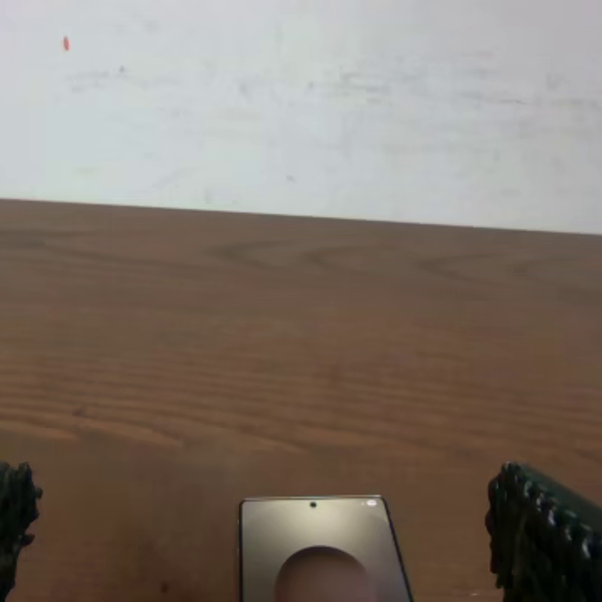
fingertip-to-phone @ [316, 542] displacement (cm; use signs: + is right and down and forward):
(3, 14, 11)
